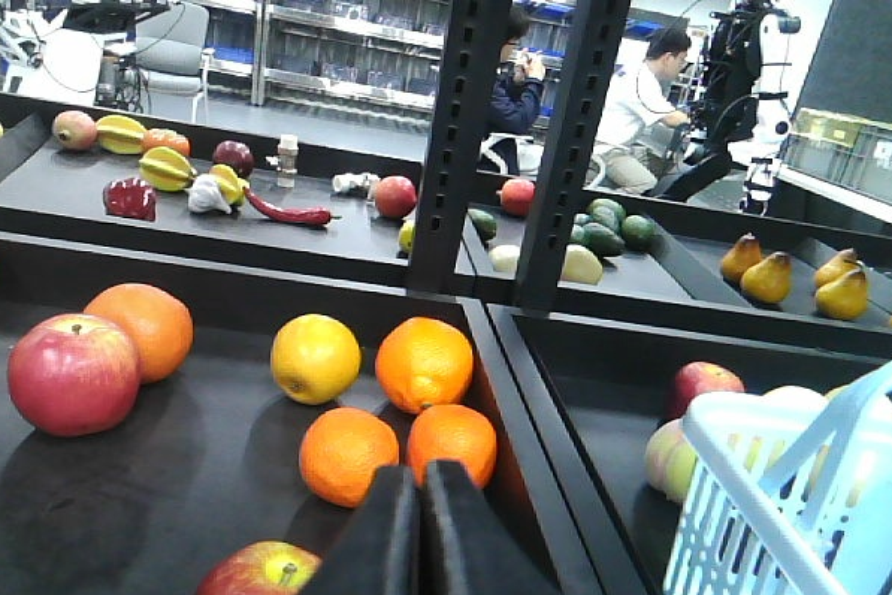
**Question:** I need the distance from the fingertips to the basket. In cm, please. A rough figure will do.
**Answer:** My estimate: 33cm.

**Question:** To center the gripper on the handle at column 852, row 404, go left or right?
**Answer:** It's right for the handle at column 852, row 404.

**Question:** fingertips to the handle at column 852, row 404, forward component along the approach axis only? In cm, please. A rough figure will do.
**Answer:** It's 20cm.

